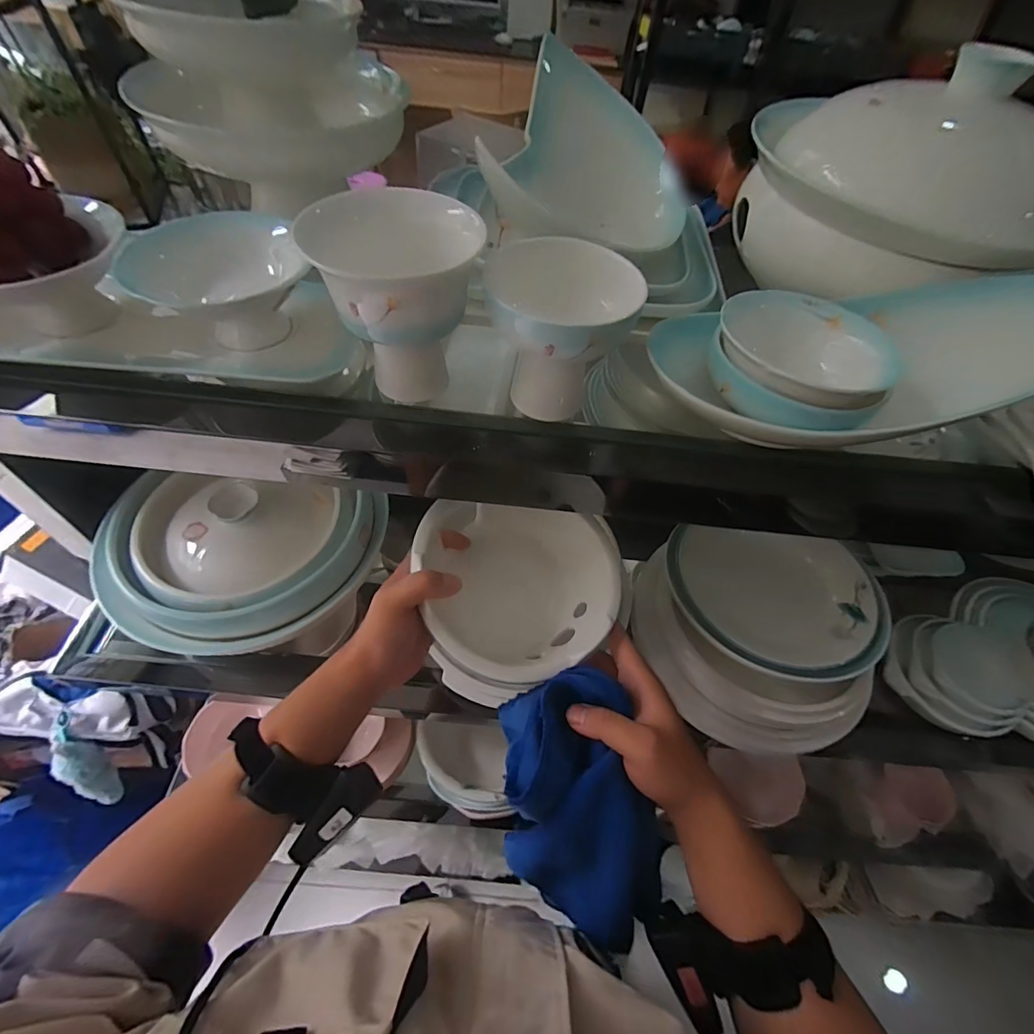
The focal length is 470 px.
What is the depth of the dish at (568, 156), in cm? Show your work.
Edge pixels: (530, 96), (682, 231)
True size ≈ 19.3 cm
Apparent size = √((682 − 530)² + (231 − 96)²) = 203 px
Depth = focal length × true size / apparent size = 470 × 19.3 / 203 = 44.7 cm
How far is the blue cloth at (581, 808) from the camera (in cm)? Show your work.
Edge pixels: (563, 671), (626, 954)
True size ≈ 23.0 cm
Apparent size = √((626 − 563)² + (954 − 671)²) = 290 px
Depth = focal length × true size / apparent size = 470 × 23.0 / 290 = 37.3 cm
